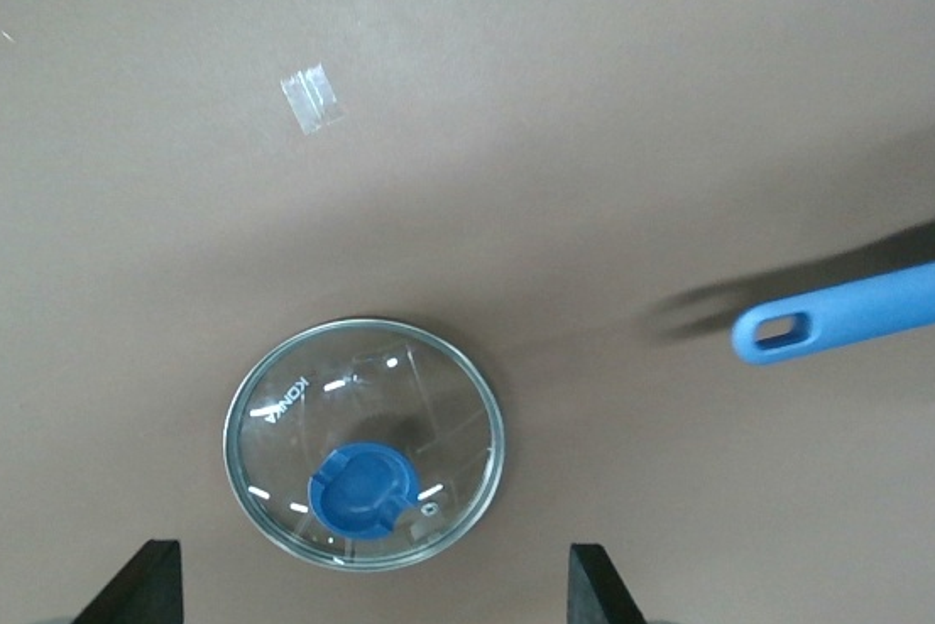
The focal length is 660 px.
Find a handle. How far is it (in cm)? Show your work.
Position in the image: (803, 325)
Opposite edges: (840, 286), (854, 342)
Apparent span = √((854 − 840)² + (342 − 286)²) = 58 px
True span ≈ 2.7 cm
Distance from the camera = focal length × true span / apparent span = 660 × 2.7 / 58 = 30.7 cm
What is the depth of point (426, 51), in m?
0.349
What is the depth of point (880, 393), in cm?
41.4
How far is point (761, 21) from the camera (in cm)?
35.2
